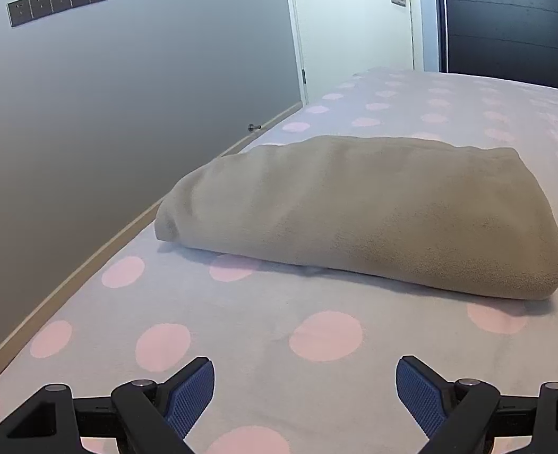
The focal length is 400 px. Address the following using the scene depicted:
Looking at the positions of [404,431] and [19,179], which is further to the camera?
[19,179]

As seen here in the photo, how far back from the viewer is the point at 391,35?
7.229 feet

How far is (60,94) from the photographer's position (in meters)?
1.199

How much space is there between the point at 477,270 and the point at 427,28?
2.204 meters

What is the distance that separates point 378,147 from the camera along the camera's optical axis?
23.12 inches

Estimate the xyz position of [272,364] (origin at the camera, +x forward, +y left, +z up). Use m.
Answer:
(0.382, 0.008, -0.137)

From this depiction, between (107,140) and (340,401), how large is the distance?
4.612ft

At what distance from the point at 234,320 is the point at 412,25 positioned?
2.300 meters

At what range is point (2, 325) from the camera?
111.5 cm

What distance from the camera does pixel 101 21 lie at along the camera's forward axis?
1259 mm

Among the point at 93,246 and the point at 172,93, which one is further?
the point at 172,93

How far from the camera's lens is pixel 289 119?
1075mm

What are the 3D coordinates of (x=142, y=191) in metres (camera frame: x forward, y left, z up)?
(1.635, 0.587, 0.162)

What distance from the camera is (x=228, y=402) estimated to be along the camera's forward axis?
1.147 feet

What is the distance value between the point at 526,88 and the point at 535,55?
1056 mm

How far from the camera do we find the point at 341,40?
2.369 metres

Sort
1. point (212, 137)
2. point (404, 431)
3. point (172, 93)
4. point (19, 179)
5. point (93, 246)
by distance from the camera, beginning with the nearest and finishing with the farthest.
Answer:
point (404, 431), point (19, 179), point (93, 246), point (172, 93), point (212, 137)

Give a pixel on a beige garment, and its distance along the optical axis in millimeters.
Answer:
[358, 214], 456 millimeters
